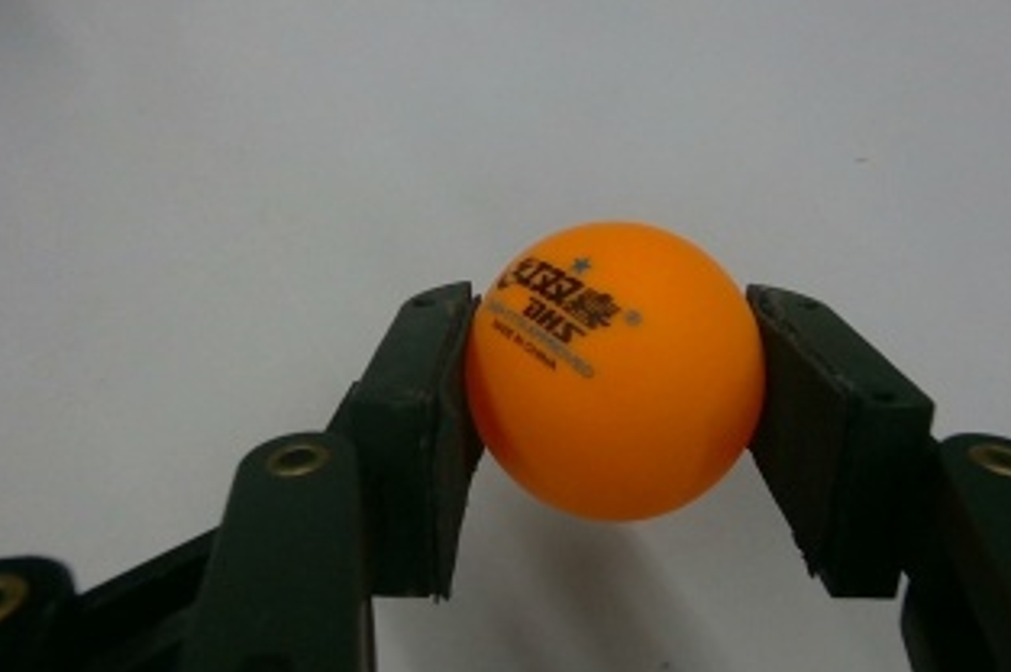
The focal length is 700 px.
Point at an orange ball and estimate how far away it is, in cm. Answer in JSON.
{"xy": [615, 373], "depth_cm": 6.5}
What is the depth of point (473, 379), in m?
0.07
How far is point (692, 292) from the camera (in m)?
0.07
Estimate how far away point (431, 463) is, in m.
0.06
